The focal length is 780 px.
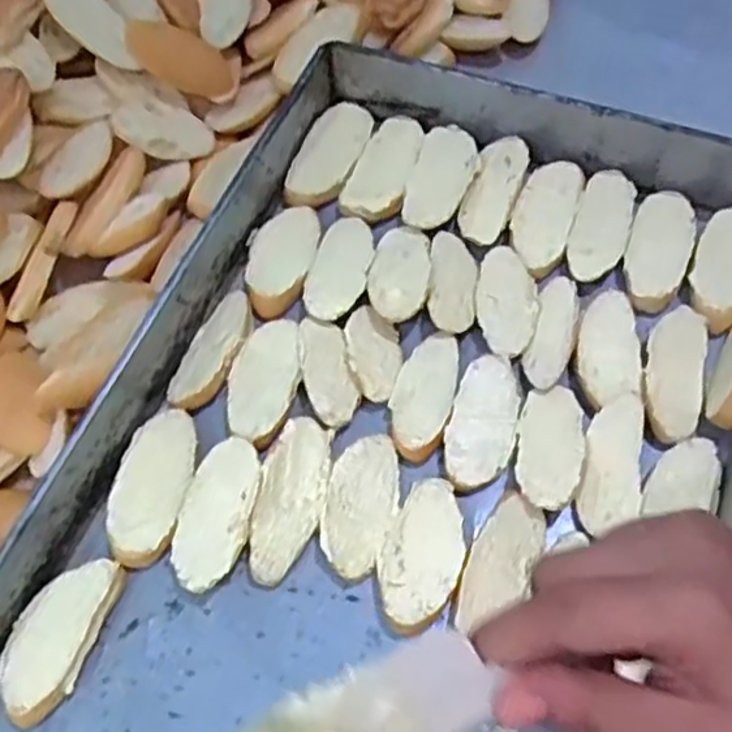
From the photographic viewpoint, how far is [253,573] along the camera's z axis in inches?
18.10

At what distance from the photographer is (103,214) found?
22.76 inches

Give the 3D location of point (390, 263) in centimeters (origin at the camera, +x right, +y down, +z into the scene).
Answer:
(1.7, -7.1, 54.8)

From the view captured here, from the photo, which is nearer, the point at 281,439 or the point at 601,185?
the point at 281,439

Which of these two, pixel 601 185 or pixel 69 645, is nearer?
pixel 69 645

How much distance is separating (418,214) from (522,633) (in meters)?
0.377

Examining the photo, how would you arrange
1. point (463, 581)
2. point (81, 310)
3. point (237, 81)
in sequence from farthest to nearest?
point (237, 81), point (81, 310), point (463, 581)

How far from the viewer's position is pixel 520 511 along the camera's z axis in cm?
46.4

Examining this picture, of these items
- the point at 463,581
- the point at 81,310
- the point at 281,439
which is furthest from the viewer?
the point at 81,310

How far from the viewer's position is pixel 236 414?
50.5 cm

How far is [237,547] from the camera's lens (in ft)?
1.496

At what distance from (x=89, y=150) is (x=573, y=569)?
1.596 feet

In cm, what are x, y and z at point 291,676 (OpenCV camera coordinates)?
(-4.3, 17.6, 44.5)

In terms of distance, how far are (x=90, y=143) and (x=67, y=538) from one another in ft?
0.980

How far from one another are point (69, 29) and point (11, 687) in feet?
1.569

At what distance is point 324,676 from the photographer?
445 mm

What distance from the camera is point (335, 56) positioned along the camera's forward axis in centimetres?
60.0

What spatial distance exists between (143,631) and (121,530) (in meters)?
0.060

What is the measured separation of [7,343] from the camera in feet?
1.790

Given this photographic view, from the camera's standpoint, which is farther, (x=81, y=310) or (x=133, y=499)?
(x=81, y=310)

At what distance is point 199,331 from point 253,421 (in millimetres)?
84

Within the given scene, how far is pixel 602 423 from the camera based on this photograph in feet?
1.564

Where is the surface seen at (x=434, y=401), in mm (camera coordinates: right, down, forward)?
(43, 23, 494)
